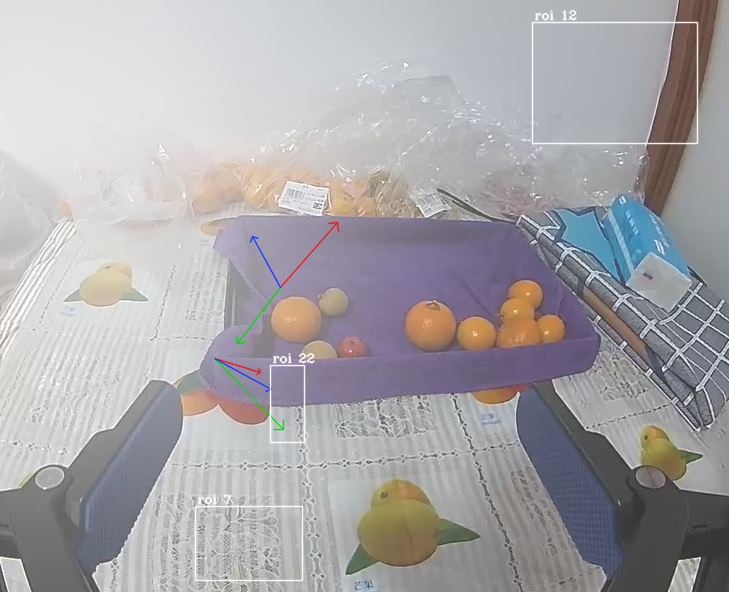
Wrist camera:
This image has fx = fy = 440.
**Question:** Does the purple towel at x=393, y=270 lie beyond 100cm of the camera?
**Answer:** Nope

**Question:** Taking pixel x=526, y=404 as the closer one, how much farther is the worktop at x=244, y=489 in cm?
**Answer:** Something like 14.8cm.

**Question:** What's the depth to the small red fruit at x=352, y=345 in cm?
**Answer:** It's 34.5cm away.

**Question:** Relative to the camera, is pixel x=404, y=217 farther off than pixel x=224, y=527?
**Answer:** Yep

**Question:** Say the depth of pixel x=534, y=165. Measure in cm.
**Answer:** Its depth is about 61.2cm.

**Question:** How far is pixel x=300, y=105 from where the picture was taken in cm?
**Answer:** It's about 54.6cm away.

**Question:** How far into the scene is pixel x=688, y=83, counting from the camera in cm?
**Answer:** 55.2cm or so.

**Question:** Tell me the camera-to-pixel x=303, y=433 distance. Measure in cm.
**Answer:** 30.3cm or so.

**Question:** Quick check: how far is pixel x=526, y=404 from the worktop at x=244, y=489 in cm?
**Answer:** About 21.5cm, straight-line.

